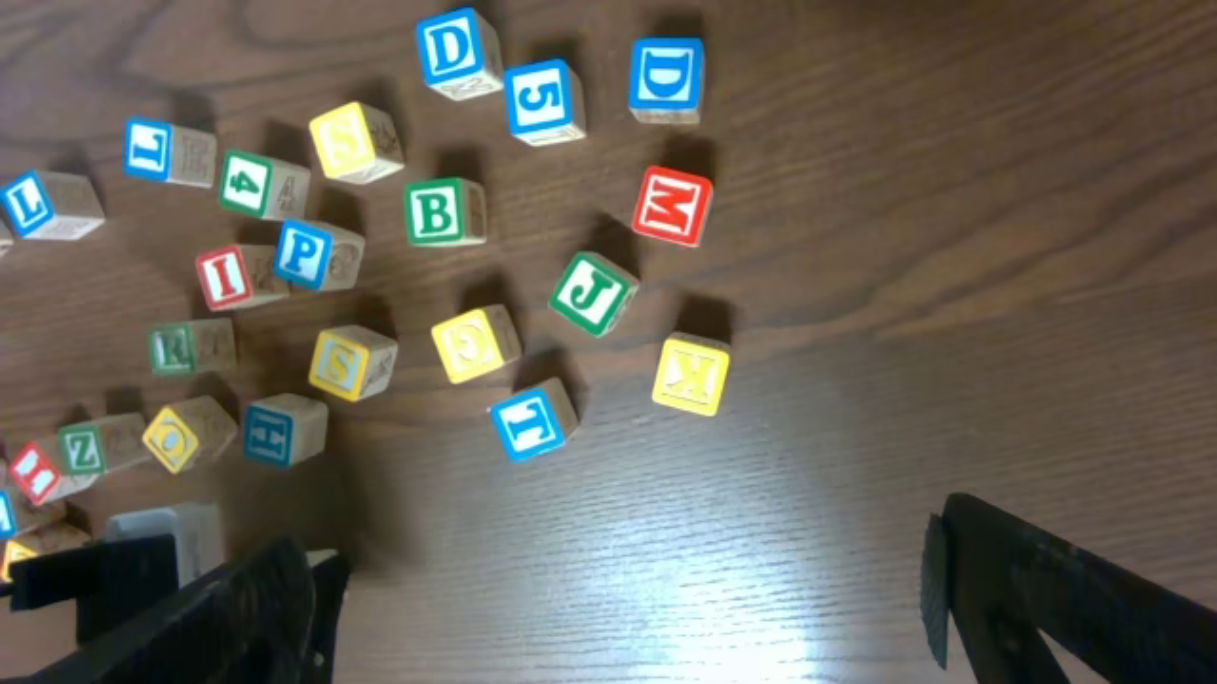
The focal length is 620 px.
**To get the wooden cube at [193, 428] sliding away from the red-edged cube at [677, 192], which side of it do I hit, left or right, camera view?**
Right

**In a photo editor, should I drag the red-edged cube at [677, 192] right or left to bring it horizontally closer to the wooden cube at [193, 428]?**
Left

**In a Cartesian frame with y pointing up over the image, would subtracting the y of the wooden block at [286, 417] from the y of the red-edged cube at [677, 192] give a negative or positive number?**
Positive

**Does the wooden block at [286, 417] come before or after the image centre in a left-to-right scan?**
Before

**If this image were displayed mirrored, would the wooden block at [286, 417] show up on the left or right half?**
Right

